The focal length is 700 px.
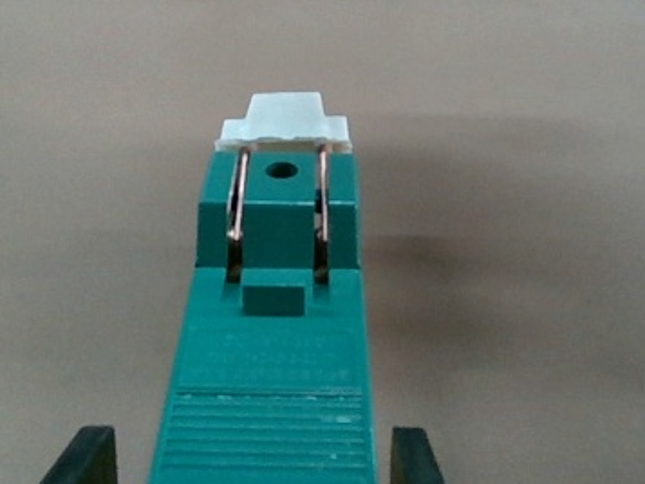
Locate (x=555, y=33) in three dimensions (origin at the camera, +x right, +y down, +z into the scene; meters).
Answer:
(0.140, -0.125, 0.418)

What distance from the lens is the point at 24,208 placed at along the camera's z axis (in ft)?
0.83

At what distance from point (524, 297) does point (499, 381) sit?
0.128 feet

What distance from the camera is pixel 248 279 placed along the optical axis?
16.7 cm

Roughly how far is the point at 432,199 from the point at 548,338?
7.8cm

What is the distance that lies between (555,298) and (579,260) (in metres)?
0.02

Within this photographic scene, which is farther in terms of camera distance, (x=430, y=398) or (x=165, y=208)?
(x=165, y=208)

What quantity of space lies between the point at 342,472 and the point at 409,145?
0.19 meters

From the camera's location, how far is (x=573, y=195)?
26.9cm

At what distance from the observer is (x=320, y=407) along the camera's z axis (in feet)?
0.47

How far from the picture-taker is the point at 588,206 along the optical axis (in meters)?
0.26

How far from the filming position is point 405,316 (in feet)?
0.69

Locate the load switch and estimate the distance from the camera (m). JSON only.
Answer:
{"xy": [266, 362], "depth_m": 0.153}

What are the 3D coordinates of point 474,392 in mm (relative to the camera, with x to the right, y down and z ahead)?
(40, 40, 188)

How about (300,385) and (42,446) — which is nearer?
(300,385)

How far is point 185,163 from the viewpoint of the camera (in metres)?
0.28

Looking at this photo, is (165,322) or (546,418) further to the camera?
(165,322)

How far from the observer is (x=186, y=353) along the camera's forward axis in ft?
0.50
